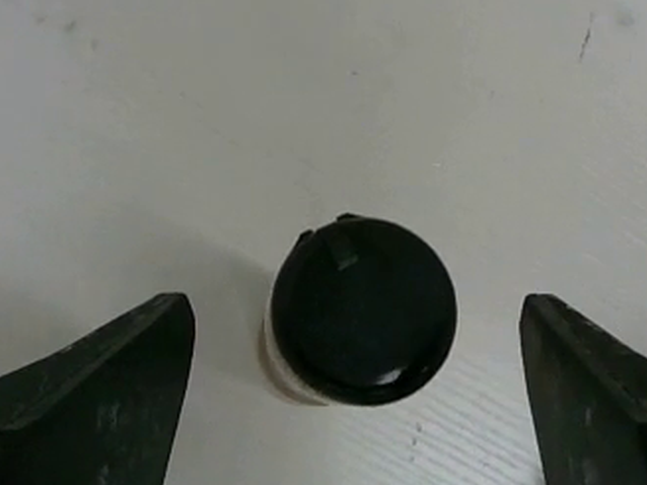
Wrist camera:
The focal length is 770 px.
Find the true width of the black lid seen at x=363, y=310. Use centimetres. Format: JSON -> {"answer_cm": 4.0}
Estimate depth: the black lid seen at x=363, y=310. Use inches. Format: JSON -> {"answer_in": 6.5}
